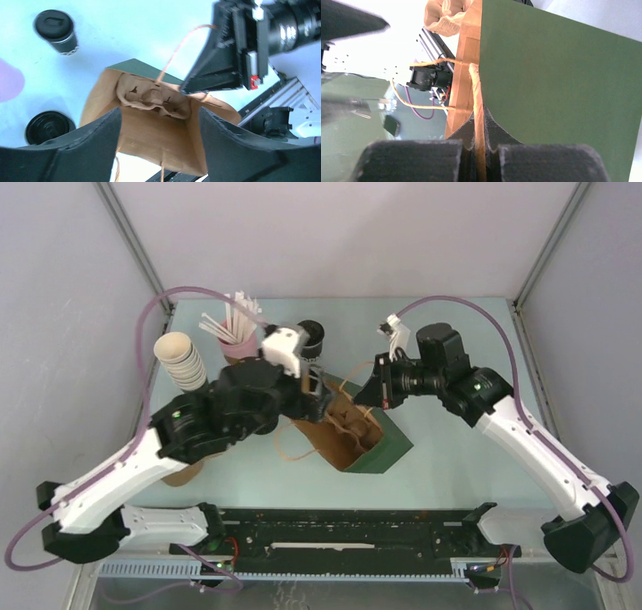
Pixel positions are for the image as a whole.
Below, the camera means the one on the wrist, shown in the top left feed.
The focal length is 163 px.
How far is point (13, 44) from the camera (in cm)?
47.9
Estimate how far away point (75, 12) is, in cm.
55.3
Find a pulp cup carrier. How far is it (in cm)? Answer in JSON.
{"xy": [151, 96], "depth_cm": 43.2}
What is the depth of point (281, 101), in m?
0.62
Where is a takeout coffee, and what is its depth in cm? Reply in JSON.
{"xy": [57, 27], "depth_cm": 39.8}
